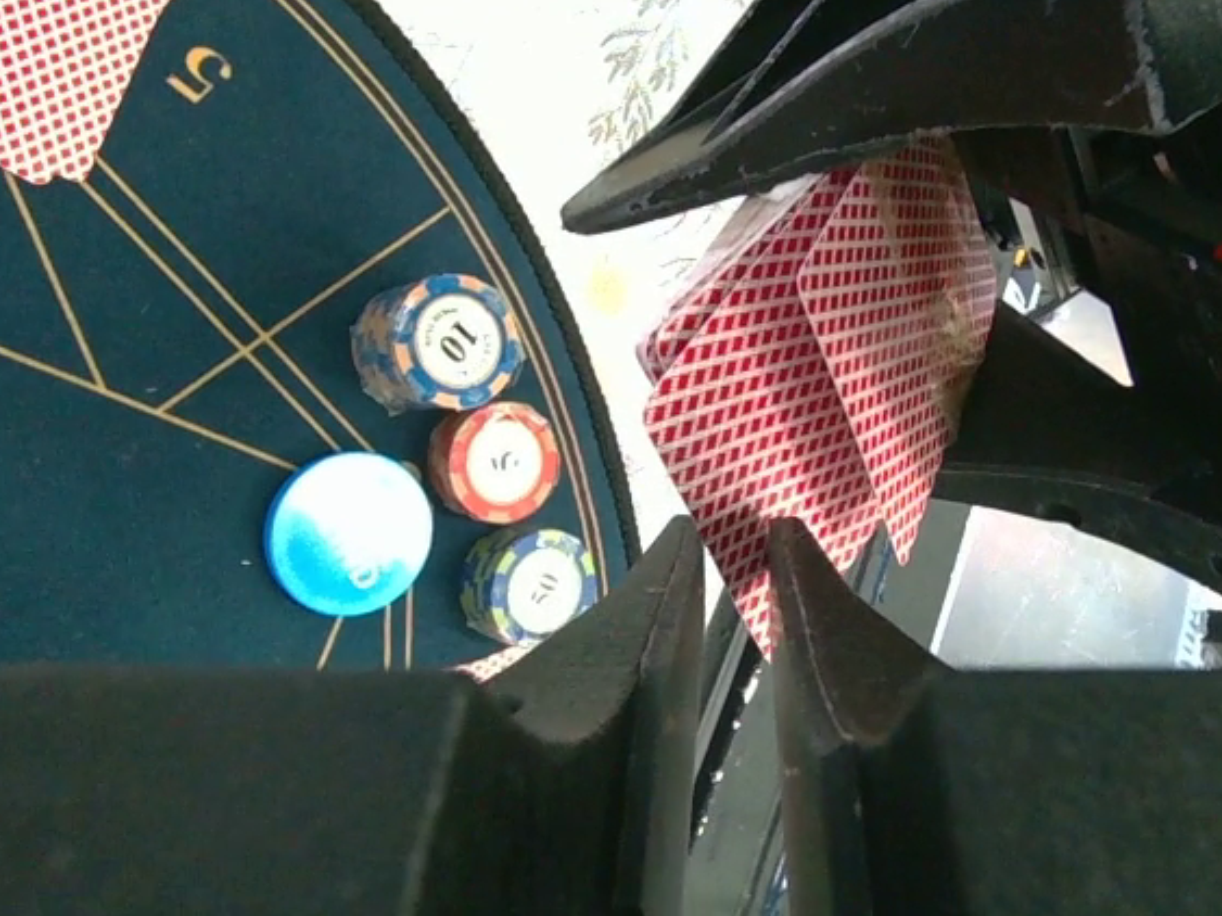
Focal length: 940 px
[request] Toward which side of the image, left or right, must the blue SMALL BLIND disc move to be horizontally centred?
A. right
B. left
[reply] A
[request] Compared with 2.5 cm, is the blue SMALL BLIND disc narrower?
A. No
B. Yes
[reply] A
